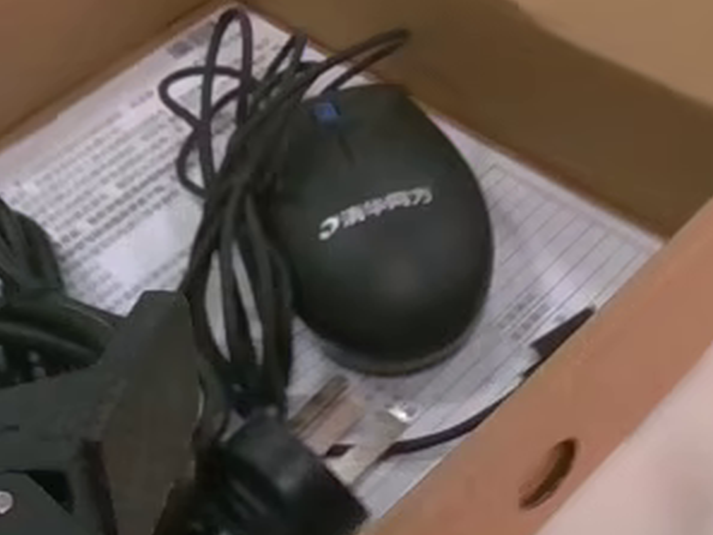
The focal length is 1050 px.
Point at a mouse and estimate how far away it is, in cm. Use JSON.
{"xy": [378, 229], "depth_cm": 27.7}
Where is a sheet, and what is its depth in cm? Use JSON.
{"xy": [92, 164], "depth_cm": 35.3}
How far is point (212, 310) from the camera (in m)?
0.28
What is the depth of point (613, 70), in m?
0.29
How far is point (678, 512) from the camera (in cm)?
26.6
